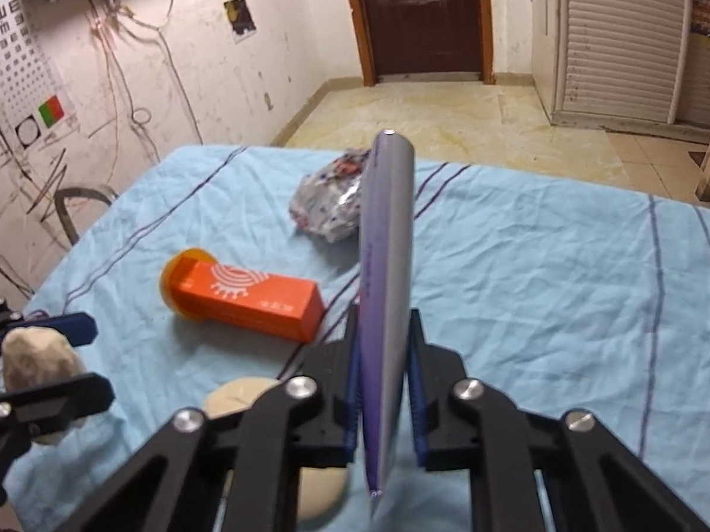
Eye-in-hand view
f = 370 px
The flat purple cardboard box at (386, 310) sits 9 centimeters from the camera.
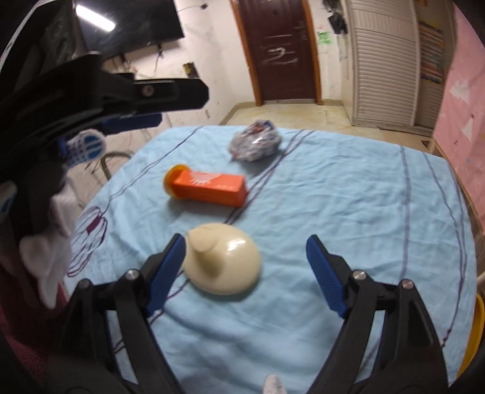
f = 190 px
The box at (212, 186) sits 19 centimeters from the camera.
